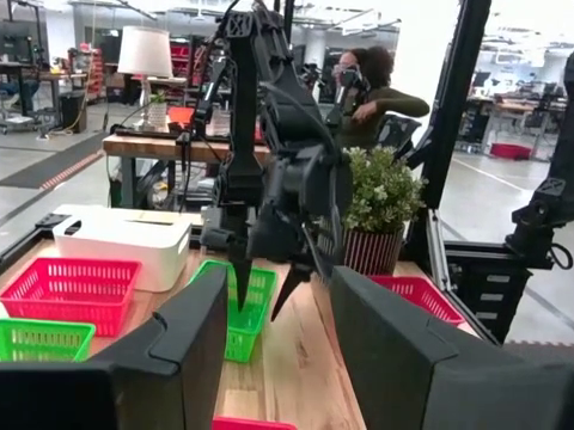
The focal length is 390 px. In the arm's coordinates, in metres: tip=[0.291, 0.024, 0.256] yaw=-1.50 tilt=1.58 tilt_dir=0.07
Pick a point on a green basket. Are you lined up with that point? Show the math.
Green basket: pixel (17, 339)
Going straight down, the gripper lands: below the image
Offset right in the image ≈ -0.251 m
Offset up in the image ≈ 0.258 m
Image right, in the arm's axes = (cos(yaw), sin(yaw)) = (cos(-1.50), sin(-1.50)) = (0.071, -0.997)
Image up, in the arm's axes = (-sin(yaw), cos(yaw)) = (0.997, 0.071)
Move = offset right × image right + offset up × image up = -0.251 × (0.071, -0.997) + 0.258 × (0.997, 0.071) = (0.239, 0.269) m
Goal = tip + move = (0.291, 0.024) + (0.239, 0.269) = (0.530, 0.293) m
Length of the move = √(0.239² + 0.269²) = 0.360 m
Lined up (within 0.02 m)? 0.360 ≥ 0.02, so no
